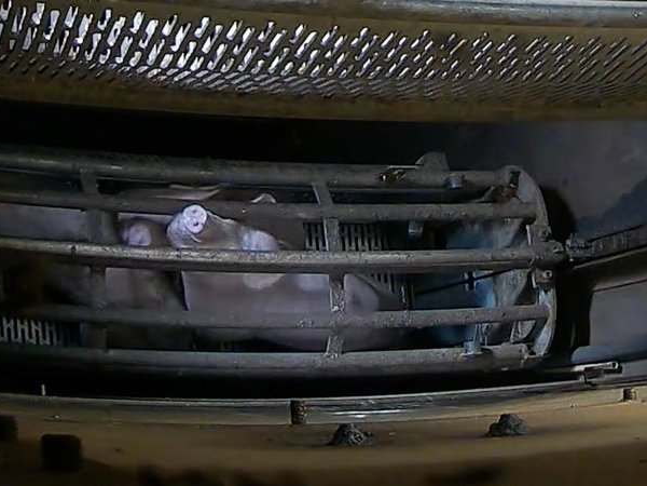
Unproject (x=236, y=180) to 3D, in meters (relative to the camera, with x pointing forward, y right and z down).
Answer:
(1.38, -0.12, -0.09)

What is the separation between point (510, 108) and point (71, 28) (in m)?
0.44

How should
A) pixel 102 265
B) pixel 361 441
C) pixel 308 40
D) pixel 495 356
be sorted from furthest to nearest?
pixel 495 356 → pixel 102 265 → pixel 361 441 → pixel 308 40

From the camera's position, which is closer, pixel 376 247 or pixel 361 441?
pixel 361 441

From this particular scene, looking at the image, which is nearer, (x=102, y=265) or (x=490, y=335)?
(x=102, y=265)

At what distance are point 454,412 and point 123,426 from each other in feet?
1.56

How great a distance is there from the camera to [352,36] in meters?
0.79

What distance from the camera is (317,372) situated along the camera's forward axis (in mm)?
1342

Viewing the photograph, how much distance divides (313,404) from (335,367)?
0.19ft

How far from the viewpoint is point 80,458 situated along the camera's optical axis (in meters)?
0.72

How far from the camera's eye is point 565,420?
1125mm

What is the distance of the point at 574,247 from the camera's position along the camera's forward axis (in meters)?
1.57

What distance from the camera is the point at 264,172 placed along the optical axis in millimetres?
1406

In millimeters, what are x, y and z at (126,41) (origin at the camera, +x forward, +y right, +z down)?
(811, -165, -169)

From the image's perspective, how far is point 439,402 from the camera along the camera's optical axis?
1.42 m

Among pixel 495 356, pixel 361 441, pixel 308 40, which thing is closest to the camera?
pixel 308 40

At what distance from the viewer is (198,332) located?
1389 mm

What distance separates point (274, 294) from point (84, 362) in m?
0.30

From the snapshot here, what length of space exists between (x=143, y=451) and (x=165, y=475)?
117 millimetres

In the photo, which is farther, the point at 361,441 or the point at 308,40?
the point at 361,441

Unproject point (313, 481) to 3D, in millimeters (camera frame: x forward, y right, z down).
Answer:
(752, -8, 185)

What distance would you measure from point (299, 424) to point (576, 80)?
527mm

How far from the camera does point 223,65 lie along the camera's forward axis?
864 millimetres
